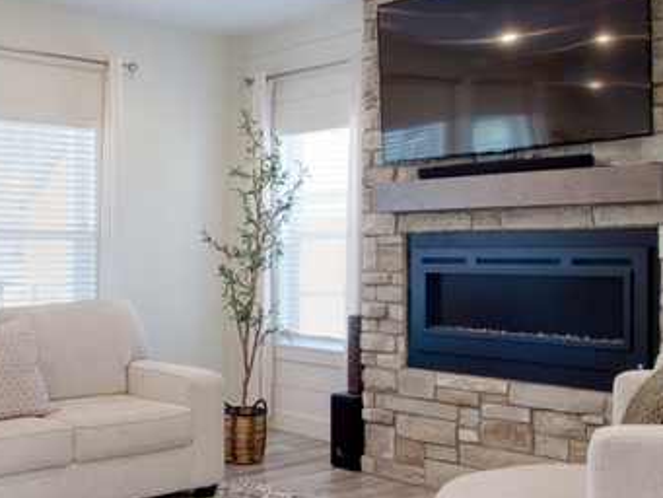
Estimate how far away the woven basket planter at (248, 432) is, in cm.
519.9
